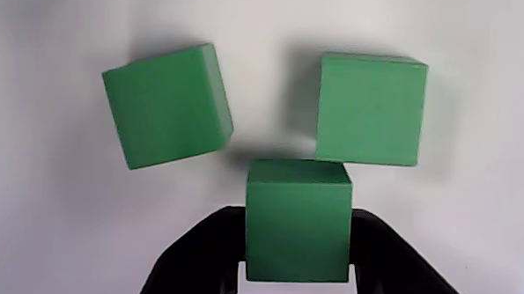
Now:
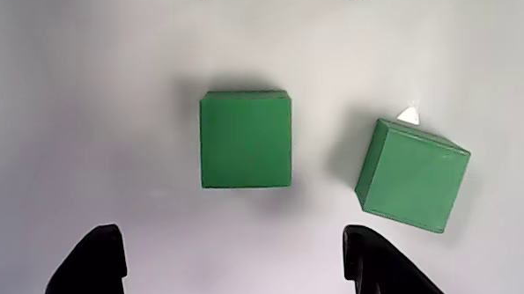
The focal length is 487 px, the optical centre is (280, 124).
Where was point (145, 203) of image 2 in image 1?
[92, 200]
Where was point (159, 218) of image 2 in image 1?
[110, 214]
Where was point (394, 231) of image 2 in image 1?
[379, 181]
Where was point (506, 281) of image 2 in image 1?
out of view
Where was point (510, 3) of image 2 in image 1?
out of view
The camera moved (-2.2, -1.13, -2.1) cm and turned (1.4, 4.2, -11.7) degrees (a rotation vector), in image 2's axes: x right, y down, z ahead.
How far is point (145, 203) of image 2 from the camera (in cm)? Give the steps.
Same point in image 1: (92, 200)
Lens distortion: too large to triangulate
Estimated depth ~ 13.3 cm
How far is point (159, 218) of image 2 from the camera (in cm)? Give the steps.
Same point in image 1: (110, 214)
Lens distortion: too large to triangulate
Estimated depth ~ 13.4 cm
